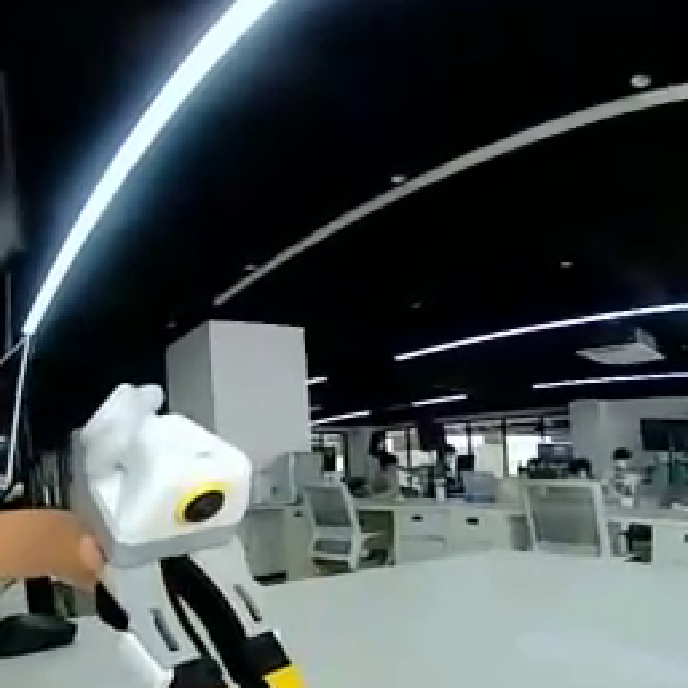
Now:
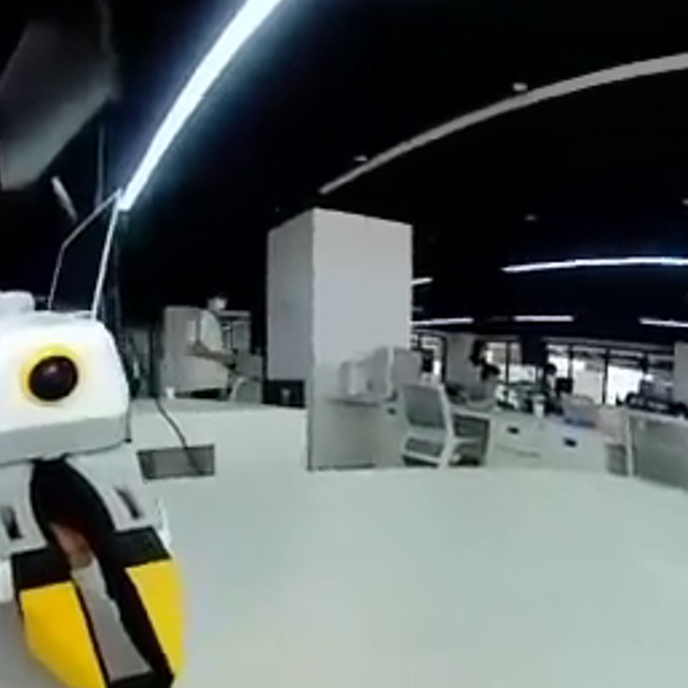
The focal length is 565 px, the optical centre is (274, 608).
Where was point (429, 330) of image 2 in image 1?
[329, 428]
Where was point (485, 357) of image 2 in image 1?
[385, 447]
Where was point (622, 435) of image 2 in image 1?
[523, 505]
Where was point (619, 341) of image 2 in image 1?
[514, 410]
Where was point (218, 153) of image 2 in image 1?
[115, 272]
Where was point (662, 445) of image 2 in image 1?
[564, 508]
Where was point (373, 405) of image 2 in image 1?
[279, 511]
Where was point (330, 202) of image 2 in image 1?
[224, 312]
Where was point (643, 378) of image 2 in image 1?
[542, 442]
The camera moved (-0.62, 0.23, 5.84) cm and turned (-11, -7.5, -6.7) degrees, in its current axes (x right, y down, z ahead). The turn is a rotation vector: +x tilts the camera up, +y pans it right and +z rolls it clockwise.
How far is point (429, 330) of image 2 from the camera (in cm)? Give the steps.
Match in image 1: (329, 428)
Lens distortion: too large to triangulate
Depth by eye ≈ 551.1 cm
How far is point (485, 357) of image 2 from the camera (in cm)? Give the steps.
Match in image 1: (385, 447)
Lens distortion: too large to triangulate
Depth by eye ≈ 518.5 cm
